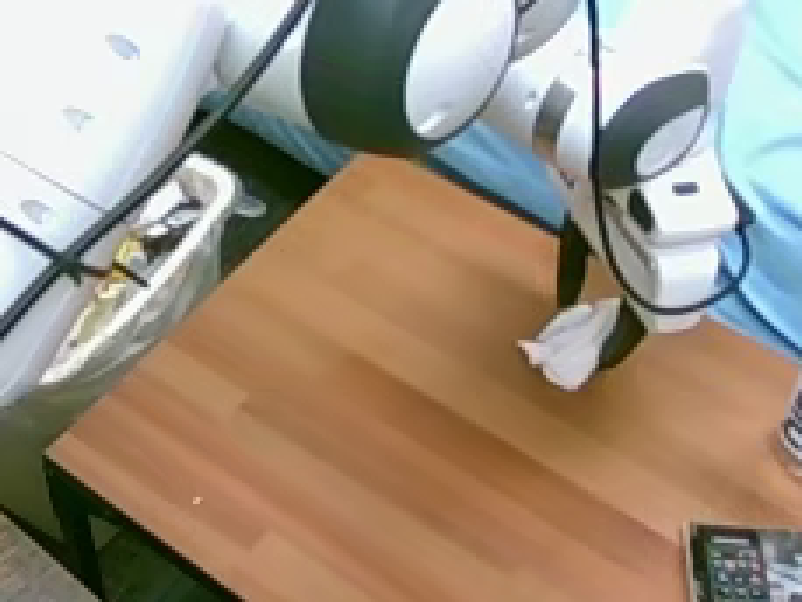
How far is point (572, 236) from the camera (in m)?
1.118
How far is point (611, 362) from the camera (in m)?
1.078
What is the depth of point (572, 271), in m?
1.133
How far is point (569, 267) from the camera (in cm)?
113.2
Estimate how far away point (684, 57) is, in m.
0.876
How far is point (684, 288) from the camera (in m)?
0.964
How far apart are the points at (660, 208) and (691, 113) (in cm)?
9.6
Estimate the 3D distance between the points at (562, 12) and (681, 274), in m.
0.356
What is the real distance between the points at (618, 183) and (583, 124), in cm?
4.8
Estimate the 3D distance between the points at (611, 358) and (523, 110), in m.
0.281
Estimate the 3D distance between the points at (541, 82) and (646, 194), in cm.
13.6
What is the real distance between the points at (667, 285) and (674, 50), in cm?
17.9
